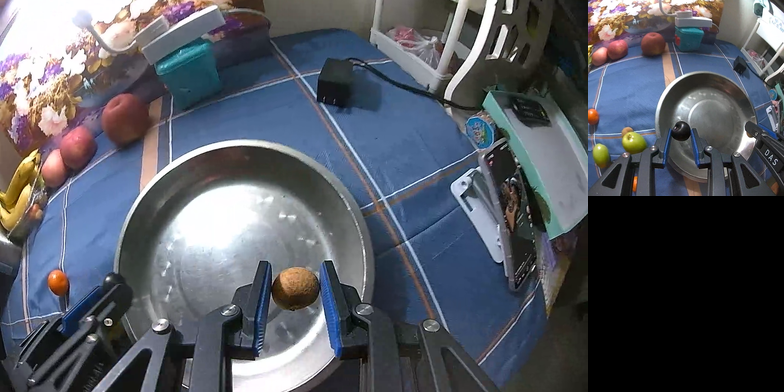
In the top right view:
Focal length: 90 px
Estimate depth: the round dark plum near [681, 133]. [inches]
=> Approx. 4.3 inches.
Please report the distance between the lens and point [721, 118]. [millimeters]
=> Approx. 200 millimeters.
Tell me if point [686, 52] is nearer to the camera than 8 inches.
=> No.
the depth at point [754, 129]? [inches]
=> Approx. 4.2 inches.
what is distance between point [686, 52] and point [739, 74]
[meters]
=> Approx. 0.202 meters.
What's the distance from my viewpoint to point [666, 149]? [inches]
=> Approx. 3.0 inches.
